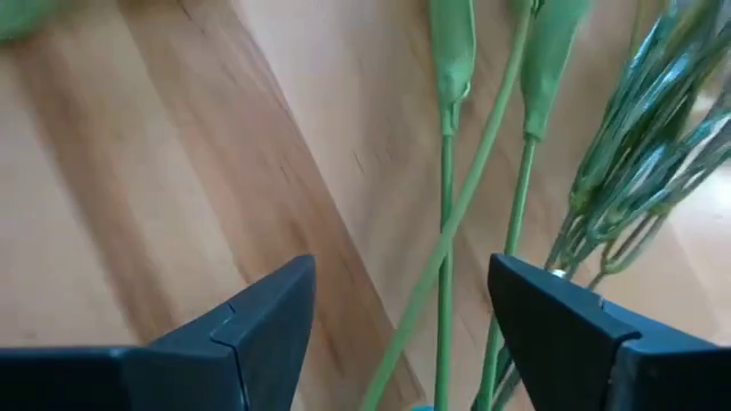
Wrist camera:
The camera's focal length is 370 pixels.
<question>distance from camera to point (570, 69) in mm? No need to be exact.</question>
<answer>I'd estimate 171mm.</answer>
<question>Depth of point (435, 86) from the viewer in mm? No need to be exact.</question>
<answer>Around 161mm.</answer>
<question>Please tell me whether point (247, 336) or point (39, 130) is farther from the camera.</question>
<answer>point (39, 130)</answer>
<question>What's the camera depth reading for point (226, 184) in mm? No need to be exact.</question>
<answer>Roughly 146mm.</answer>
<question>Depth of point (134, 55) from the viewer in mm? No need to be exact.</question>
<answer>Somewhere near 145mm.</answer>
